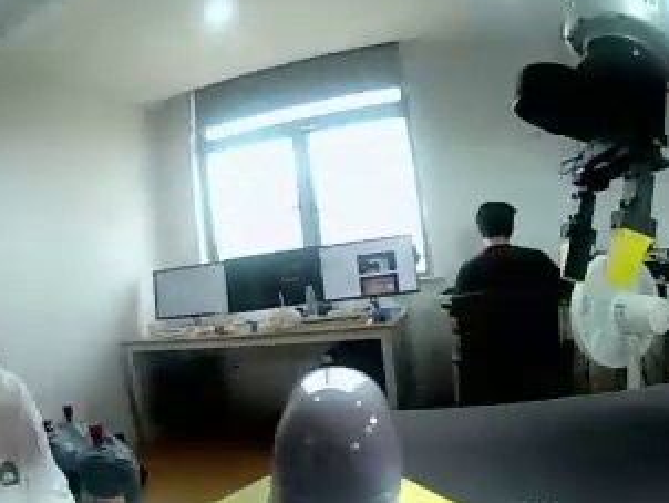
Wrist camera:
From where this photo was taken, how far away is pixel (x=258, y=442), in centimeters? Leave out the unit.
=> 267.4
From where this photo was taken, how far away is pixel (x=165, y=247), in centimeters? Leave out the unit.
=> 337.4
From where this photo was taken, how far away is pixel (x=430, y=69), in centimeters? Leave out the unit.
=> 294.8
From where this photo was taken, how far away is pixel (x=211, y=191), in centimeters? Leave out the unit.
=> 346.7
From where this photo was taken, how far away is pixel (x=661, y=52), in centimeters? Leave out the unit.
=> 26.8
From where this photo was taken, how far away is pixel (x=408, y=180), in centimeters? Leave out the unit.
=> 305.1
